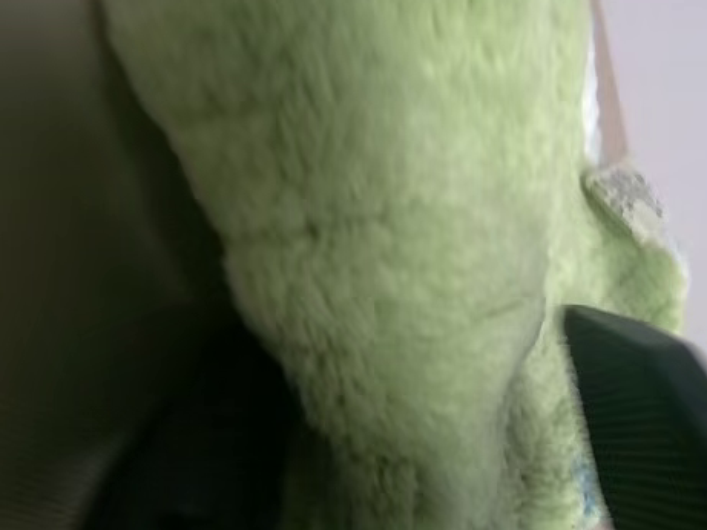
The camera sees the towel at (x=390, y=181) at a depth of 6.0 centimetres.
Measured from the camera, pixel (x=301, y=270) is 6.2 centimetres away.
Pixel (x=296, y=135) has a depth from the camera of 5.9 centimetres.
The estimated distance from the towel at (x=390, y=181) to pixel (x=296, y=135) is 1.0 centimetres.
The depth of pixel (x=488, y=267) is 6.8 centimetres.
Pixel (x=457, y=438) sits 6.9 centimetres from the camera.
